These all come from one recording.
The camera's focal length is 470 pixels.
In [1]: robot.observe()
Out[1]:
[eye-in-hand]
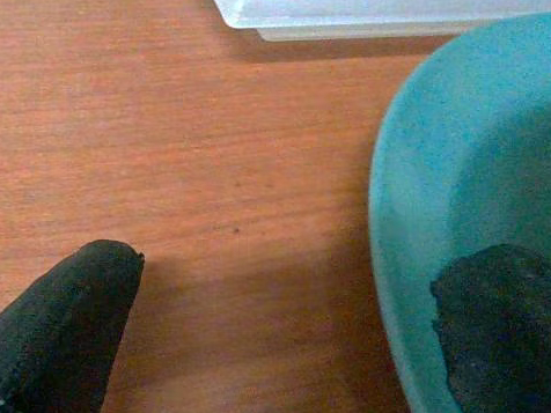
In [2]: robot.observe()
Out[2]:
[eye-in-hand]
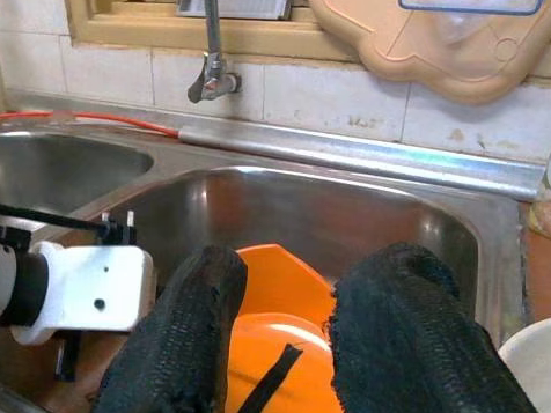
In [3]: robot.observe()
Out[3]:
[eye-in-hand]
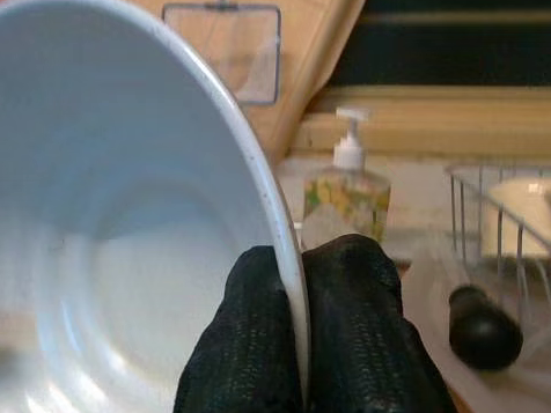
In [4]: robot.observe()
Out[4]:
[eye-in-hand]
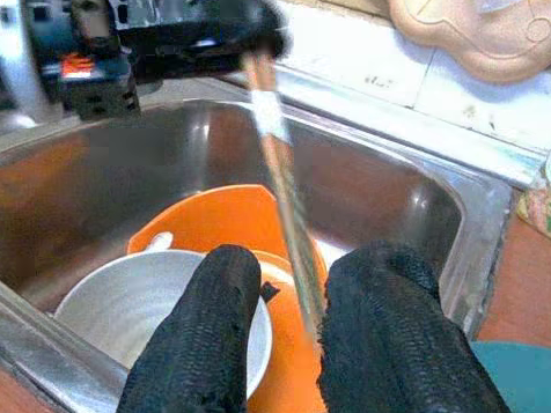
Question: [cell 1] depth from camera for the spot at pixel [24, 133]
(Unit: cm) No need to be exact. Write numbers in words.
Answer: Fourteen centimetres.

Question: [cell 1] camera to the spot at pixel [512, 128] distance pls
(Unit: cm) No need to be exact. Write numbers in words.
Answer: Fourteen centimetres.

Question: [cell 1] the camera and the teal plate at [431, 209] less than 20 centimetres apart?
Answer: Yes.

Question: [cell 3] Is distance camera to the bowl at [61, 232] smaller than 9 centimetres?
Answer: No.

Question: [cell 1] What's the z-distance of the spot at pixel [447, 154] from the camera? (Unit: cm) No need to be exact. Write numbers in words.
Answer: Twelve centimetres.

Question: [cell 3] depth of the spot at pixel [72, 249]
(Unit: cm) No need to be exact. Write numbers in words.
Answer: Seventeen centimetres.

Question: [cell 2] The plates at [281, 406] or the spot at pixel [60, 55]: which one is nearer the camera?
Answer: The plates at [281, 406].

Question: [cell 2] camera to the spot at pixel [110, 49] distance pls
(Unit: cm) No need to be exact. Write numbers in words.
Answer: Seventy-two centimetres.

